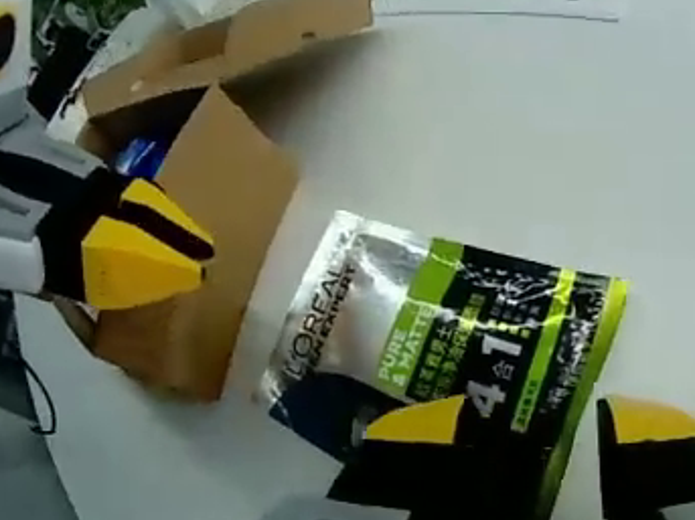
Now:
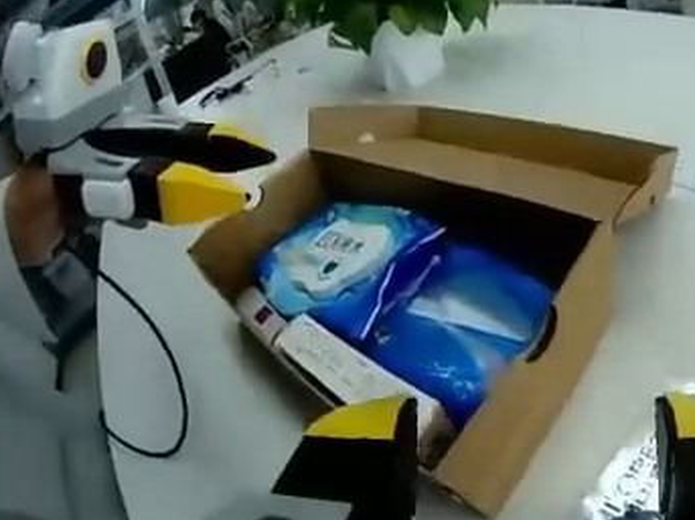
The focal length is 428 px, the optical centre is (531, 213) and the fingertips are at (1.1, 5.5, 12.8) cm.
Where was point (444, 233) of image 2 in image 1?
[155, 146]
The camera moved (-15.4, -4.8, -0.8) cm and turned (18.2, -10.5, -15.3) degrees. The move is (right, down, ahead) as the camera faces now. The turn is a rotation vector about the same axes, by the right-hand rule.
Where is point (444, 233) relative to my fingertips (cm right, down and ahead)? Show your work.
In image 1: (155, 146)
Lens distortion: too large to triangulate
Depth by eye ≈ 28.1 cm
Right of the camera = (x - centre x) × depth / focal length = (444 - 531) × 28.1 / 428 = -5.7 cm
Down from the camera = (y - centre y) × depth / focal length = (233 - 213) × 28.1 / 428 = 1.3 cm
Offset = (right, down, depth) - fingertips = (-5.7, 1.3, 28.1) - (1.1, 5.5, 12.8) = (-6.8, -4.2, 15.3) cm
Would the fingertips close on that exact spot? no
